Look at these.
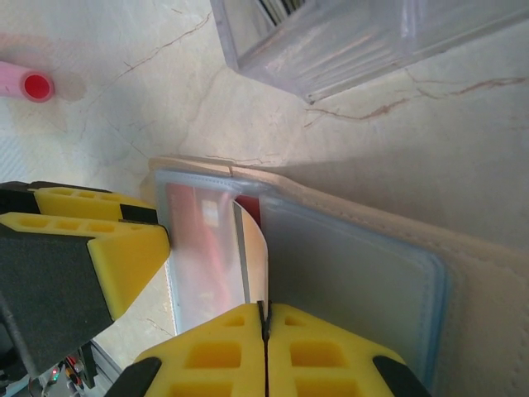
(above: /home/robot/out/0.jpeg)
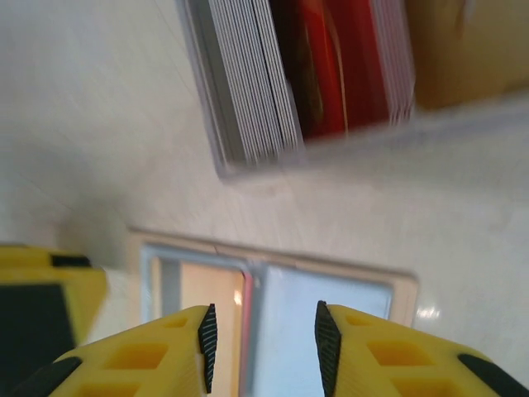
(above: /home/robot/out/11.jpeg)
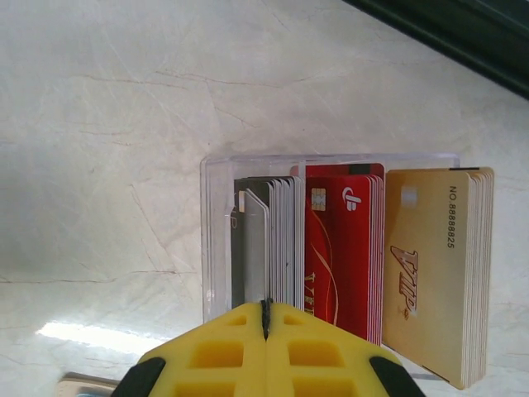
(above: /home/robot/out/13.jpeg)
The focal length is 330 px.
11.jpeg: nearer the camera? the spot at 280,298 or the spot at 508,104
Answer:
The spot at 508,104 is nearer the lens.
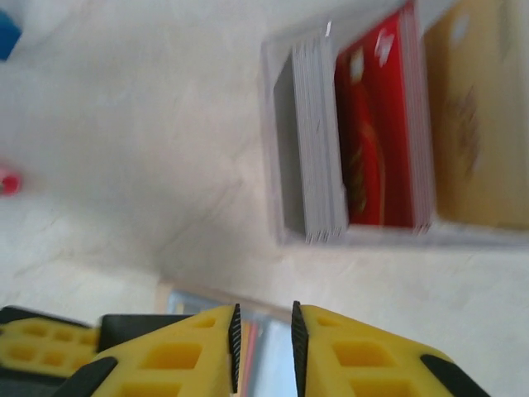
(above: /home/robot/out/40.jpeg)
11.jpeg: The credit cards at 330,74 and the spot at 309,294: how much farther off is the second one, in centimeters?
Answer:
6.3 cm behind.
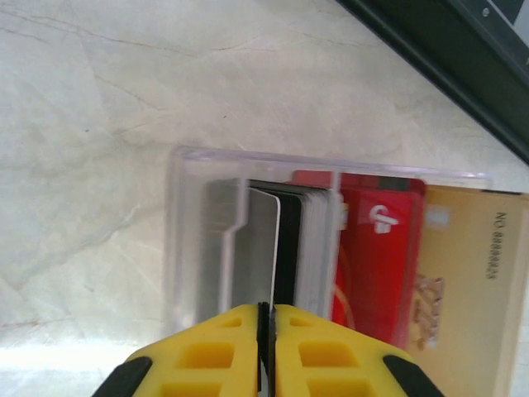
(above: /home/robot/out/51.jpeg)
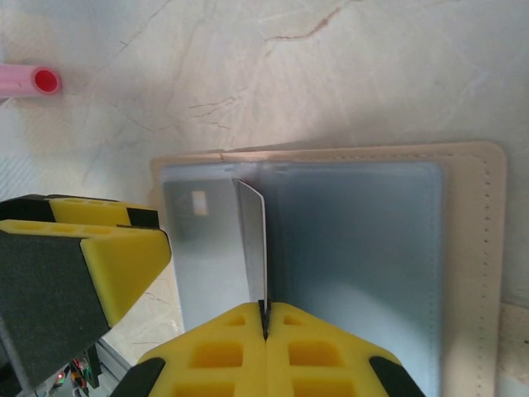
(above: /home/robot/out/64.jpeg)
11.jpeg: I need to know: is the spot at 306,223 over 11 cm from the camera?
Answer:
yes
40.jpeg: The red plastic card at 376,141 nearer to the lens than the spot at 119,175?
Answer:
yes
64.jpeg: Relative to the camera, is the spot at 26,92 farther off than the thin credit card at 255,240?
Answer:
yes
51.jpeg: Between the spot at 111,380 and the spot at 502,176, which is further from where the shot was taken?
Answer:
The spot at 502,176 is deeper.
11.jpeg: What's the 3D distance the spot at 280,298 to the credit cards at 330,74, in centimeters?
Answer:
11.2 cm or so.
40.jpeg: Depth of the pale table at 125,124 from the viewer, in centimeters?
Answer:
Maybe 24.2 cm.
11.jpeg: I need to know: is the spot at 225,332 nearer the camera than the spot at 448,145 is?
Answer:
no
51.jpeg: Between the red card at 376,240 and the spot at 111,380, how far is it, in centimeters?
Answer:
It's about 9.8 cm.
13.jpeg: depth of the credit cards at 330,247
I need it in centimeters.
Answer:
15.4 cm, roughly.
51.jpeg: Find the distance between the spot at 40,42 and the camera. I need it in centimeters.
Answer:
11.9 cm from the camera.
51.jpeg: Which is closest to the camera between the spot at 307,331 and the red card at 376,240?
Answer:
The spot at 307,331 is nearer the lens.
